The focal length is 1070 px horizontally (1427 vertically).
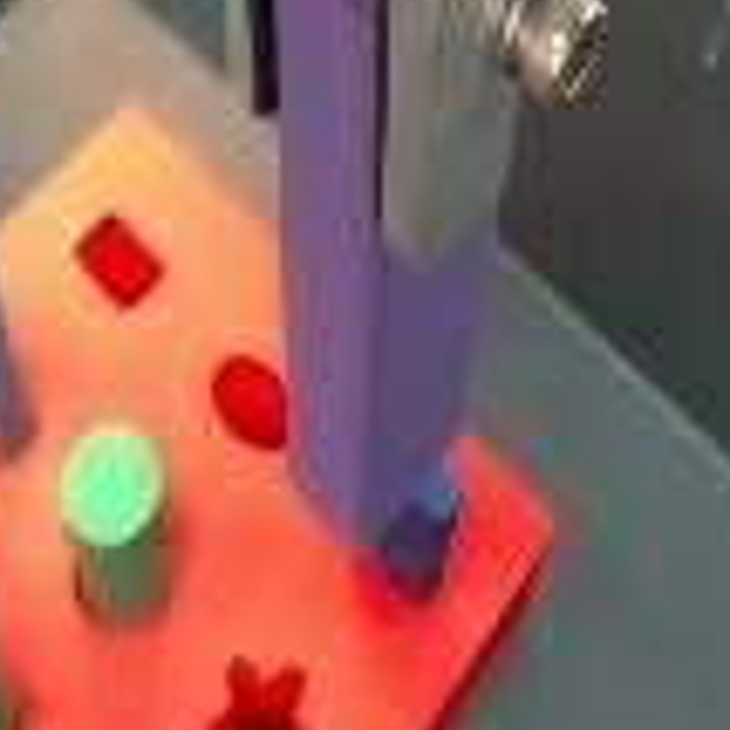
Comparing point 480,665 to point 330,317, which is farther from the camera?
point 480,665

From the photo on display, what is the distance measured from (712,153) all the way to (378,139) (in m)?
0.317

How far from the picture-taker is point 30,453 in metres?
0.391

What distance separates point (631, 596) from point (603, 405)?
0.222 ft

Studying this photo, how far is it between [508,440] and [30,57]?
280 millimetres

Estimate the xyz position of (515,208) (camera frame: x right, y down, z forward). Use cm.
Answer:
(6.9, -5.5, 49.6)

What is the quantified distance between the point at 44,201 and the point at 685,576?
291mm

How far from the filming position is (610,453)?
1.539 feet

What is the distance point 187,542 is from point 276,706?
5.4 centimetres

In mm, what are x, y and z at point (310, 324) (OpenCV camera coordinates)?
(-10, -5, 183)

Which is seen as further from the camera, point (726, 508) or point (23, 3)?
point (23, 3)

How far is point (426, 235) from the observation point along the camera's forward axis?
144 mm

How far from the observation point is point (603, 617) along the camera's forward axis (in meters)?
0.439

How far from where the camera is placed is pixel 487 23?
0.387 feet

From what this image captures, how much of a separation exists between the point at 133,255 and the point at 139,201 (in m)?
0.018

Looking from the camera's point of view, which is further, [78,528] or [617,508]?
[617,508]

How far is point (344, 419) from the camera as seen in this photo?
0.631ft

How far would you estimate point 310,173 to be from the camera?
15.9 centimetres

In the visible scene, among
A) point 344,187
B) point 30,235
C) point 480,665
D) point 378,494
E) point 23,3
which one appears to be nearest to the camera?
point 344,187

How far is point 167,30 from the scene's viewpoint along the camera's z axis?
0.546 m

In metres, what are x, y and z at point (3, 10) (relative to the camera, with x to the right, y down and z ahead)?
(-0.189, -0.139, 0.543)

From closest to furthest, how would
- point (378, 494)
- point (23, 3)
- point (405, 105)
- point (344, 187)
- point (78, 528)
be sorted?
point (405, 105) → point (344, 187) → point (378, 494) → point (78, 528) → point (23, 3)

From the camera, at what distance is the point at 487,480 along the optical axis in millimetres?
403
